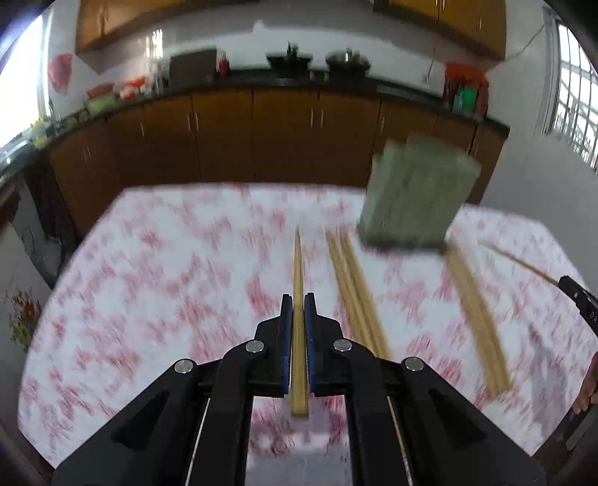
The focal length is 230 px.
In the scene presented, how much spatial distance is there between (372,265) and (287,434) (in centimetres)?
21.7

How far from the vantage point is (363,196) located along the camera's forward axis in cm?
40.4

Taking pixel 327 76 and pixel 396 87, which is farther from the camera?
pixel 396 87

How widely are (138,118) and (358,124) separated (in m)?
1.45

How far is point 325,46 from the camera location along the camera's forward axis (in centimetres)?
128.0

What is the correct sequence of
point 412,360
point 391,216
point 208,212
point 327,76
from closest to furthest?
point 412,360, point 391,216, point 208,212, point 327,76

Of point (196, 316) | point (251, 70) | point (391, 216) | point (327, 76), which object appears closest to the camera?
point (196, 316)

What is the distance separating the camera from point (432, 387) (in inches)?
1.95

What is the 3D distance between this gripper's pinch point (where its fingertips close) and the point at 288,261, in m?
0.15

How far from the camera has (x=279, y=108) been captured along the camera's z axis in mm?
1178

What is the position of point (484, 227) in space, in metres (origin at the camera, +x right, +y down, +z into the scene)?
(0.403, -0.033, 0.378)

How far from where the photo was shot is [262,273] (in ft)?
0.86

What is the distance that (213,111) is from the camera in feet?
3.80

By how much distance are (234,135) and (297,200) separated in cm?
114.6

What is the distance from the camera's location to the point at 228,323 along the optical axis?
0.21 m

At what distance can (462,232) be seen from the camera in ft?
1.16

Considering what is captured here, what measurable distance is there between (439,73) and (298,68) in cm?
130.9

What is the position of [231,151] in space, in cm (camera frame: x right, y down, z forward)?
(-42.6, -58.0, 135.2)

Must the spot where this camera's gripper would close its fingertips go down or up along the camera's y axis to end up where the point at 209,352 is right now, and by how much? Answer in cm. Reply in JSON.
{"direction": "down", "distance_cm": 6.7}

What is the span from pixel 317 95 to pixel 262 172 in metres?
0.62

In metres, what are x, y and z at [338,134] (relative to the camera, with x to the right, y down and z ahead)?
(0.244, -0.664, 1.292)

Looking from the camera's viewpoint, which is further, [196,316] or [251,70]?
[251,70]

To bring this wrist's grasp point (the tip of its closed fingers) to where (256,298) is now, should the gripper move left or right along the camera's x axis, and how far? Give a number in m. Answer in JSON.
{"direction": "left", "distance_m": 0.043}

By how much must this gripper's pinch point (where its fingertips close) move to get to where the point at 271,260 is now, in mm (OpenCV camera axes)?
(-32, -13, 147)

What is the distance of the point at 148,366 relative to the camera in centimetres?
16.2

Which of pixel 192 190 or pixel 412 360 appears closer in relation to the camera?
pixel 412 360

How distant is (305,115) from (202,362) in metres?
1.35
